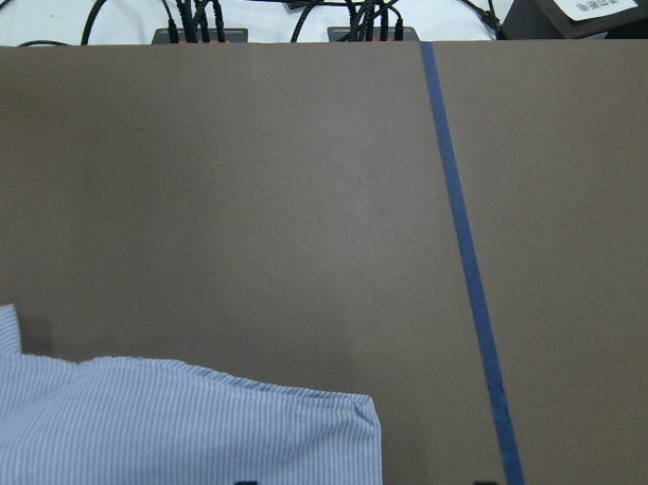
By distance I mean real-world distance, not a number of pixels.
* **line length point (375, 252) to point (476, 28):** 37.2 cm
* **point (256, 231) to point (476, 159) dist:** 16.5 cm
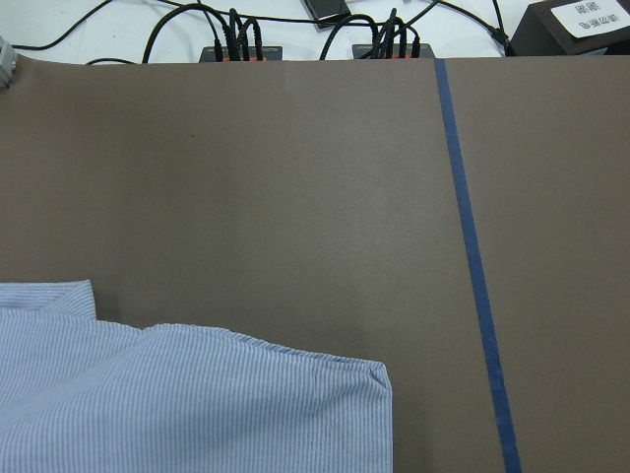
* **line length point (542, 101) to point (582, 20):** 17.3 cm
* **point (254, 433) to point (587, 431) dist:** 20.9 cm
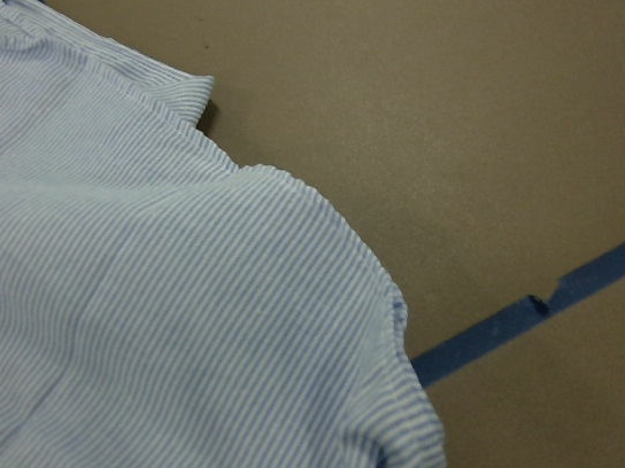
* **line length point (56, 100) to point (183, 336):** 14.1 cm
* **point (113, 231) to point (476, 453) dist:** 13.2 cm
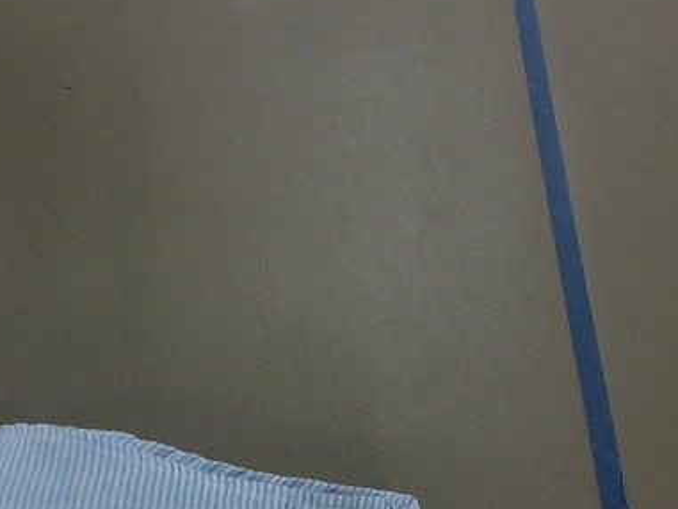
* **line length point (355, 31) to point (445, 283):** 13.5 cm
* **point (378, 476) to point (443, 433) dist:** 3.0 cm
